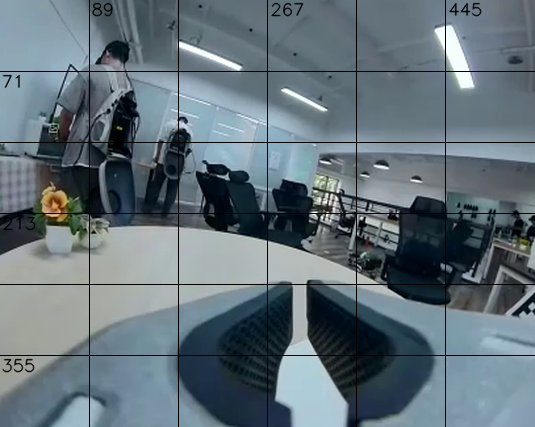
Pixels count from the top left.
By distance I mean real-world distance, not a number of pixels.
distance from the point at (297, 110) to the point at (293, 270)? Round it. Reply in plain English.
Taking depth into account, the point at (297, 110) and the point at (293, 270) are 17 ft apart.
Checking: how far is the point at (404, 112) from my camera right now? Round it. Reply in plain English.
Seen from the camera, the point at (404, 112) lies at a depth of 11 ft.
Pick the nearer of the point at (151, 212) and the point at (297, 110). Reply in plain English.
Measured from the camera, the closer of the point at (151, 212) and the point at (297, 110) is the point at (151, 212).
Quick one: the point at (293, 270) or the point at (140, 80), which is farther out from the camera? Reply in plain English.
Between the point at (140, 80) and the point at (293, 270), the more distant from the lens is the point at (140, 80).
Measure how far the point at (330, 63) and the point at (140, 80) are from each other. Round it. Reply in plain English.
The Euclidean distance from the point at (330, 63) to the point at (140, 80) measures 13 ft.
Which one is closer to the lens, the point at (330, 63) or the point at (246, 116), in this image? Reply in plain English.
Checking the point at (330, 63) against the point at (246, 116), the one with less depth is the point at (330, 63).
